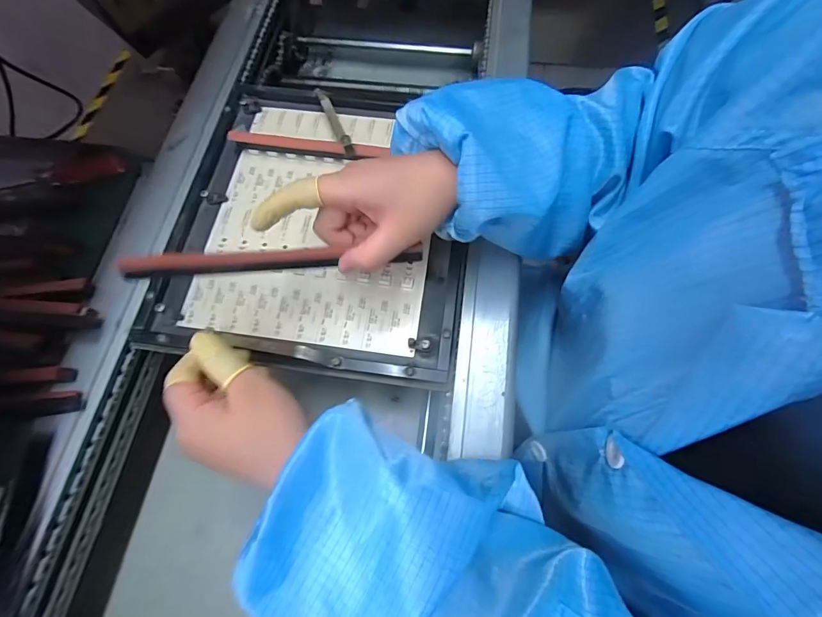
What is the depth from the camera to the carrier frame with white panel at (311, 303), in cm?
38.0
